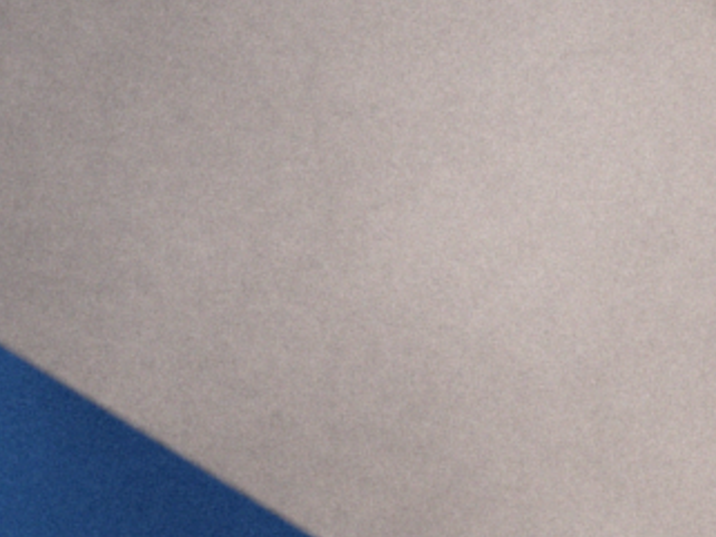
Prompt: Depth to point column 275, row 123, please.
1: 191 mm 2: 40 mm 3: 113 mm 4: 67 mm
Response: 1

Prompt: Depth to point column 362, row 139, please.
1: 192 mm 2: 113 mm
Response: 1

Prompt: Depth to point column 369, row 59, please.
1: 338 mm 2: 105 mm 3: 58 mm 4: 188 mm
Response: 4

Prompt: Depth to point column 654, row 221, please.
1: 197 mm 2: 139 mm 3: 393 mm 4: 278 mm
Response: 1

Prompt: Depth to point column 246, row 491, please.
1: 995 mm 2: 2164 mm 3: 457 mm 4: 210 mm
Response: 4

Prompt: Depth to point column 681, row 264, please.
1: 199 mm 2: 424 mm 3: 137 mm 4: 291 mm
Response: 1

